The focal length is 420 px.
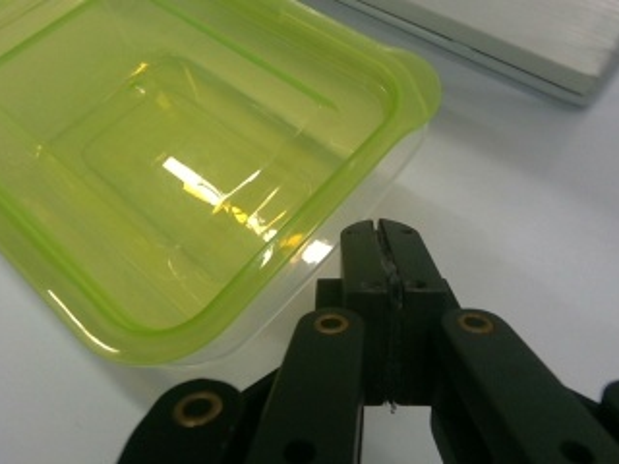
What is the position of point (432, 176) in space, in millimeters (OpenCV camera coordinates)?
(48, -22, 161)

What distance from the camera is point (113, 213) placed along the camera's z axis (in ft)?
0.55

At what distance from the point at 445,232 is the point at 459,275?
0.055 feet

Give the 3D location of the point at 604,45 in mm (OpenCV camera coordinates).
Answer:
(119, -76, 160)

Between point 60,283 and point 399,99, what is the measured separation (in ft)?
0.47

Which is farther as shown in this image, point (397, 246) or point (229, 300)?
point (229, 300)

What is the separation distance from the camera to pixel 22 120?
0.19 meters

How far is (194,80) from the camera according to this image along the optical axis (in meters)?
0.19

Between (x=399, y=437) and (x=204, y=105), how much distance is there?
15.1 cm

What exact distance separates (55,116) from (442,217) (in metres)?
0.17

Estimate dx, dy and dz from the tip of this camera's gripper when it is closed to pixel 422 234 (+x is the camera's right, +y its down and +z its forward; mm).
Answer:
(25, -5, 40)

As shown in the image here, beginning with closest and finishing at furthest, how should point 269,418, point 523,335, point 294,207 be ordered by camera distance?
point 269,418 → point 523,335 → point 294,207

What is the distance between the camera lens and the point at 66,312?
0.476 feet

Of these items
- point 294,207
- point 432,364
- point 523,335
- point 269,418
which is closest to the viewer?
point 269,418

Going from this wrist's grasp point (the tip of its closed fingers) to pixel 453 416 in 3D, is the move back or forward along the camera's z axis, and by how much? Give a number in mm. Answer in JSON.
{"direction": "back", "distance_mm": 45}

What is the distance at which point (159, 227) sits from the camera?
0.16 metres

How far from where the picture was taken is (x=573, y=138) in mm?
162

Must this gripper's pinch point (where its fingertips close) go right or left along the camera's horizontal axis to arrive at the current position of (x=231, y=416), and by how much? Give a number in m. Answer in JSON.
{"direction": "left", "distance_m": 0.027}

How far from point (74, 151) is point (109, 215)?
3.7 cm

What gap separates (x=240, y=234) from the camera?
157 mm

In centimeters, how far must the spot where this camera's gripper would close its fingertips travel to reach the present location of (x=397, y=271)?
2.8

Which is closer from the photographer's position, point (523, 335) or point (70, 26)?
point (523, 335)

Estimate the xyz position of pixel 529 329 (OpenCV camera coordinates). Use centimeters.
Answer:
(7.2, 3.2, 13.3)

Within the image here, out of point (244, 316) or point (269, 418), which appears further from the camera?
point (244, 316)

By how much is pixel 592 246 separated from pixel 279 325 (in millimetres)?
113

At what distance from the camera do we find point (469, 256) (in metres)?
0.15

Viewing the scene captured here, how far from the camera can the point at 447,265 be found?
0.14m
